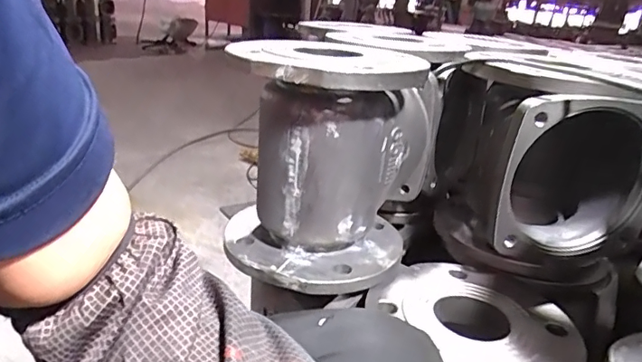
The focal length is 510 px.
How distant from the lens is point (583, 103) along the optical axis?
0.412m

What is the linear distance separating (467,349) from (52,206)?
1.031 ft

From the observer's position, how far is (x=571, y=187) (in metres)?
0.546

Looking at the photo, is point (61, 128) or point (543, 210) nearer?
point (61, 128)

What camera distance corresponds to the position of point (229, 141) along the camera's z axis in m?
2.054

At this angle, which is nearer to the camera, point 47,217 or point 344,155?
point 47,217

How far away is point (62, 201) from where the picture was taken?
0.212 metres

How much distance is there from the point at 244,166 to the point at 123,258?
1.559 meters

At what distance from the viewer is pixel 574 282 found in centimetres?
50.5

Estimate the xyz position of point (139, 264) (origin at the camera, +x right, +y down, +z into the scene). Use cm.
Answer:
(-9.0, 4.2, 25.3)

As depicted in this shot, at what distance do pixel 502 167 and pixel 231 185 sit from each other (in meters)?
1.296

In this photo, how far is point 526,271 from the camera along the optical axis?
499 mm

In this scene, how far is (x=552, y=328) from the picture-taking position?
1.411 feet

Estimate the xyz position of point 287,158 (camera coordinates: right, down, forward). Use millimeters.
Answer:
(-29, -19, 438)

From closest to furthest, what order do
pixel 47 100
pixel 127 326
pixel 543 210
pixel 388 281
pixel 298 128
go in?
pixel 47 100 < pixel 127 326 < pixel 298 128 < pixel 388 281 < pixel 543 210

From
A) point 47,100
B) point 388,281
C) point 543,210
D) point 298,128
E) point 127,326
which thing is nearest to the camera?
point 47,100

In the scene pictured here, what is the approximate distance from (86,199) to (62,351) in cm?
7.8

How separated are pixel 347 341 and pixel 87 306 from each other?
5.74 inches

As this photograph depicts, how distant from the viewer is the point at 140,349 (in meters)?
0.241

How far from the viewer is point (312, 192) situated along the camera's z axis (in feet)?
1.452

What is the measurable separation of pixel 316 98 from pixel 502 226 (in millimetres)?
203

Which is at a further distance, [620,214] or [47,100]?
[620,214]

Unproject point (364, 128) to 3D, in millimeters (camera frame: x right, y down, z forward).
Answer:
(37, -45, 433)
